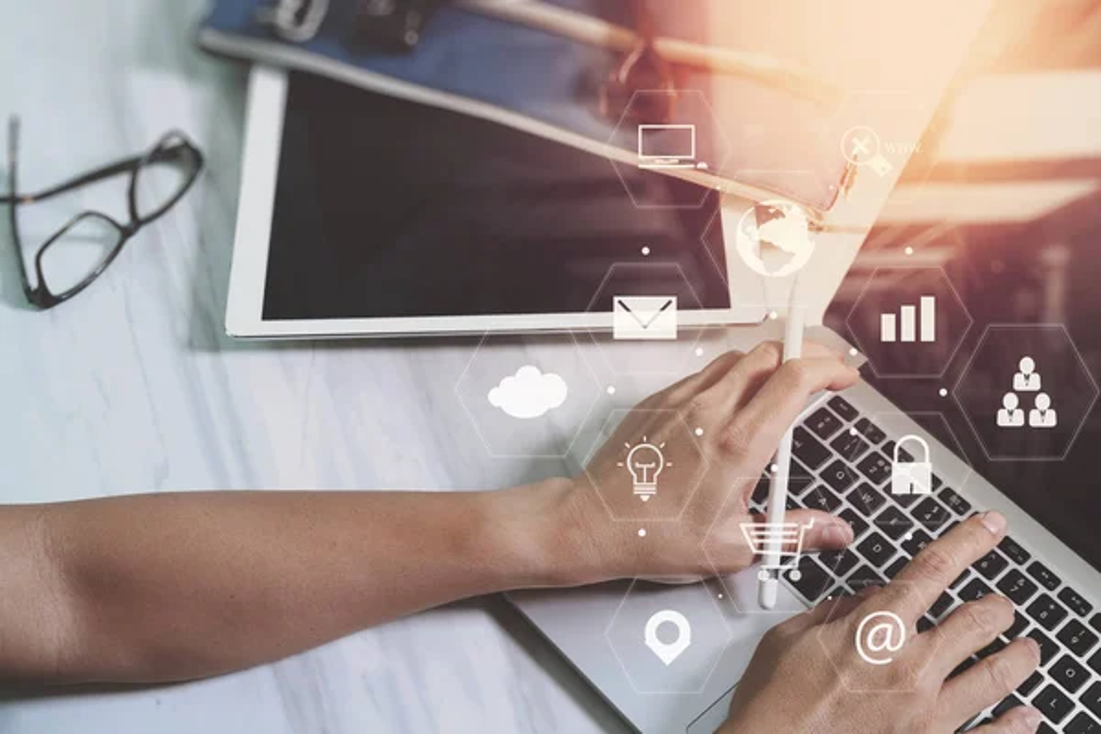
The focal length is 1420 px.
(1) Can you measure the white tablet @ (x=454, y=224) to the white stylus pen @ (x=780, y=463)?
Solution: It's about 22.8 centimetres.
(2) What's the length of the vector from the spot at pixel (x=887, y=158) to the spot at pixel (x=279, y=63)?
Solution: Just about 36.1 centimetres.
(3) How far apart are the spot at pixel (x=65, y=380) and the spot at pixel (x=4, y=37) in real space, point to point?
Solution: approx 24.8 centimetres
(4) Checking: how far is the white tablet from my camera right now?
Solution: Estimated at 80.6 centimetres.
(5) The spot at pixel (x=279, y=63) is how far from the camera?
Solution: Roughly 85.5 centimetres from the viewpoint.
(6) How far from the camera would you say the white stylus pen is?
Solution: It's about 73.7 centimetres away.
